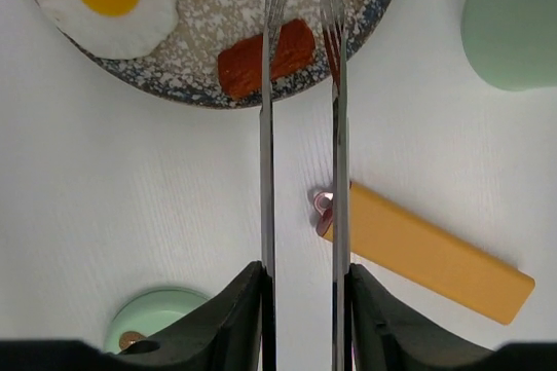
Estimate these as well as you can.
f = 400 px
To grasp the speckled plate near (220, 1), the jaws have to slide left.
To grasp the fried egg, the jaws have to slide left.
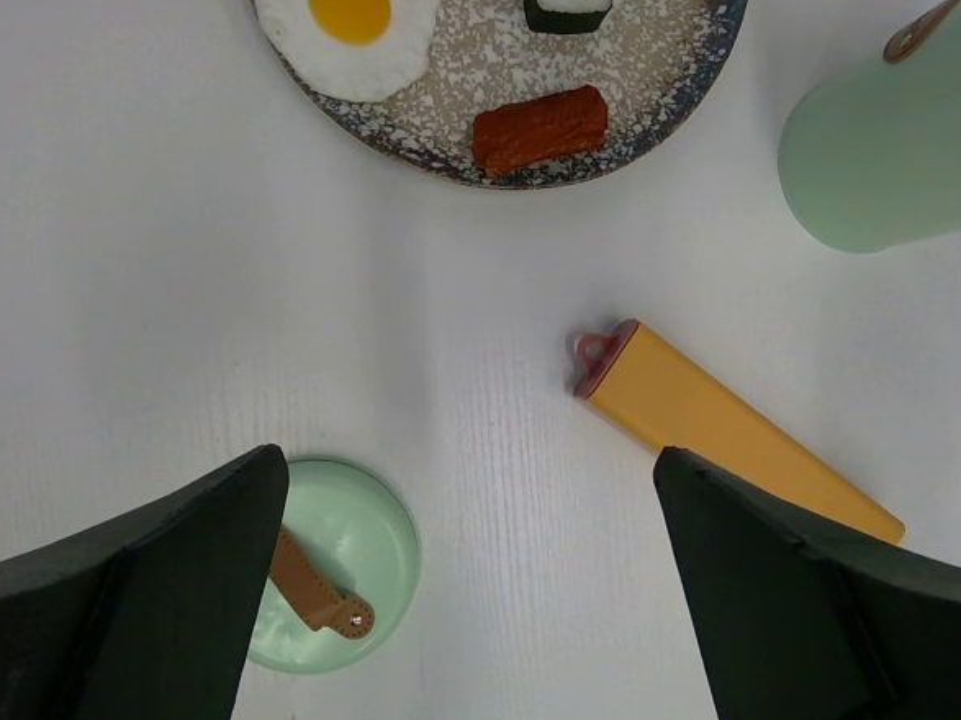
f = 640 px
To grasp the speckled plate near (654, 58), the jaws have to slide right.
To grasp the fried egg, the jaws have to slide left.
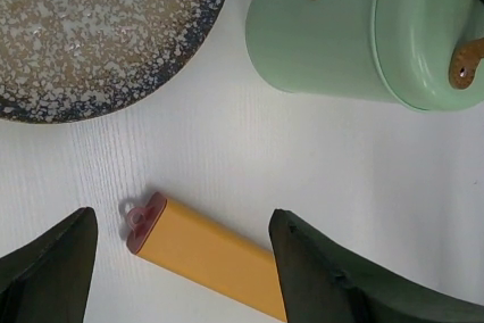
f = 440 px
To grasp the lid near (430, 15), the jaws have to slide right.
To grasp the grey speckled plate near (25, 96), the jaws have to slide left.
